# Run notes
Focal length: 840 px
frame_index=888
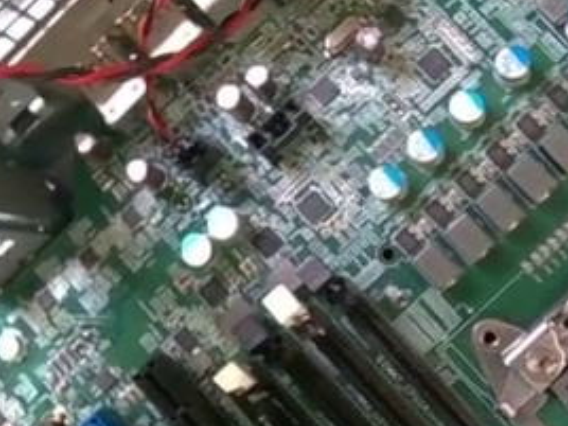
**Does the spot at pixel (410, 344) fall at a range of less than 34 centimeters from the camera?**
Yes.

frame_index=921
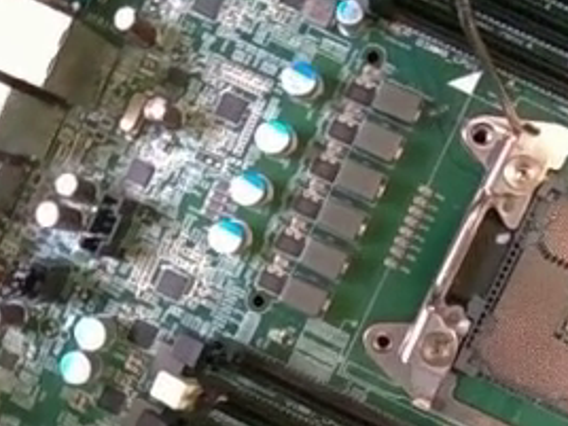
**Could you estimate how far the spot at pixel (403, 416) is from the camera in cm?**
20

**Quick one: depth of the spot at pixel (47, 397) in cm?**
22

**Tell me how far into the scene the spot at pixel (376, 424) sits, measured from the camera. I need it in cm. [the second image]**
20

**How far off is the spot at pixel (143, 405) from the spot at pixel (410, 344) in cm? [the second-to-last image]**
7

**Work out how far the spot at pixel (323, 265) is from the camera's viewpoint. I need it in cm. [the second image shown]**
20

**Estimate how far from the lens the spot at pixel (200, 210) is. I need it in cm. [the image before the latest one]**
22

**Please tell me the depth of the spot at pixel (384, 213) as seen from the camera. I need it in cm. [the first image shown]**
21

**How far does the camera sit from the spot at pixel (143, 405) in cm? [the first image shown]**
22

